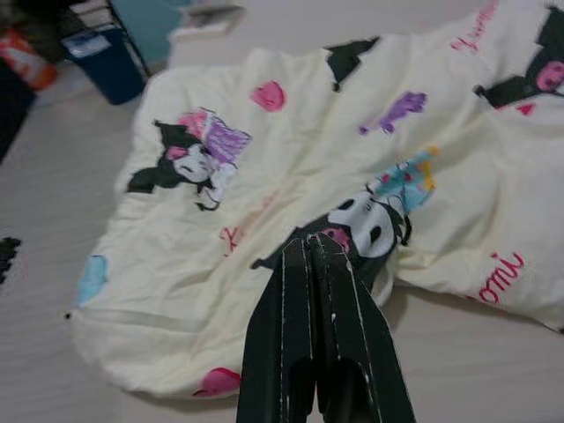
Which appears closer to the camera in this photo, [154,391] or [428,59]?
[154,391]

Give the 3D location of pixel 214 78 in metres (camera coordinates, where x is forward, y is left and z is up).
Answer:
(0.746, 0.147, 0.275)

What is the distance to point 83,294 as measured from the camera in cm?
54.9

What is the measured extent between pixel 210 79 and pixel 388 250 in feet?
1.726

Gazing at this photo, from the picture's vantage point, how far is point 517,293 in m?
0.404

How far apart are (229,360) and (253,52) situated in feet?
1.981

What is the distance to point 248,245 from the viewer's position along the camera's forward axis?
0.505 metres

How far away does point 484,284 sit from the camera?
1.356 feet

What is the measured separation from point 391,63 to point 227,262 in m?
0.476

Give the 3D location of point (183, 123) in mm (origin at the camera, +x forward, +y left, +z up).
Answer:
(690, 195, 169)

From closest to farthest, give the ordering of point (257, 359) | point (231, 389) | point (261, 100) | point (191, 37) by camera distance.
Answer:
point (257, 359) → point (231, 389) → point (261, 100) → point (191, 37)

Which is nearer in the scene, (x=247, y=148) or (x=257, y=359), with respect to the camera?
(x=257, y=359)

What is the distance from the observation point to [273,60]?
0.732m

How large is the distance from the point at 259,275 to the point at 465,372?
25.7cm

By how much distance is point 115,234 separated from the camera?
1.944 feet

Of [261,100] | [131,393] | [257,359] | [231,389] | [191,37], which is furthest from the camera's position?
[191,37]

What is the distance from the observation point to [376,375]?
64 mm

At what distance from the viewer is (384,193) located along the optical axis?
45.9cm

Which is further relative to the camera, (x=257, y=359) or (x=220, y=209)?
(x=220, y=209)

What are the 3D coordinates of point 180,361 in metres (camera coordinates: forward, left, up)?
(0.446, 0.130, -0.183)

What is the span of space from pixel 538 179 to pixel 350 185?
9.31 inches

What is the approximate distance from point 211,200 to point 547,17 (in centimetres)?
61.2

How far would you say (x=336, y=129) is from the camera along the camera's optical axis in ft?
1.998
